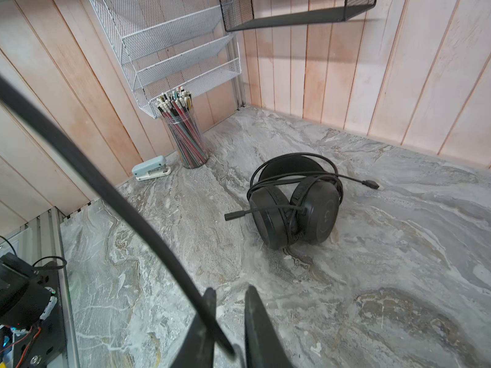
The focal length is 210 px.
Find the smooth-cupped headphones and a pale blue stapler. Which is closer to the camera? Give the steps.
Smooth-cupped headphones: pixel (302, 217), depth ≈ 30.5 cm
Pale blue stapler: pixel (152, 169), depth ≈ 58.0 cm
Depths: 30.5 < 58.0
Closer: smooth-cupped headphones
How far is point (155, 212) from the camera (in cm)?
49.8
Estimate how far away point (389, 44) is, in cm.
43.4
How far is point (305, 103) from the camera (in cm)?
65.6
